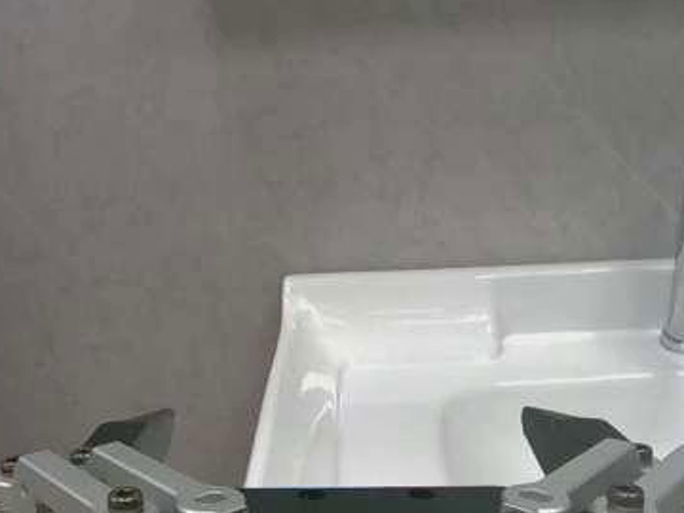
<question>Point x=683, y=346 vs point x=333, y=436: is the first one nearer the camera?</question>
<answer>no</answer>
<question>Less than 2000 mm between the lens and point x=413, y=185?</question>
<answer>yes</answer>
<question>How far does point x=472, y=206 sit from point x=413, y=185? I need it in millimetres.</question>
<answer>64</answer>
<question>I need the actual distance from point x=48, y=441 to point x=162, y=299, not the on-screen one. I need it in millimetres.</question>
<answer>223</answer>
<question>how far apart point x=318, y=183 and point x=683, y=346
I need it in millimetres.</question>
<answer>384</answer>
